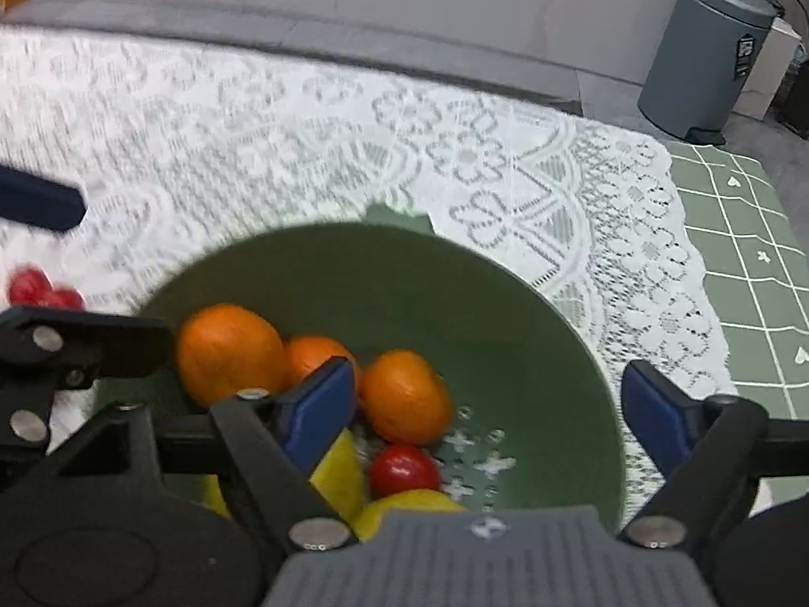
Going straight from the bowl at (534, 437) to the smaller orange at (406, 403) covers 6 cm.
The true width of the smaller orange at (406, 403) is 4 cm.
Of the grey bin and the bowl at (534, 437), the one in front from the camera's view is the bowl.
The camera is separated from the smaller orange at (406, 403) by 24 cm.
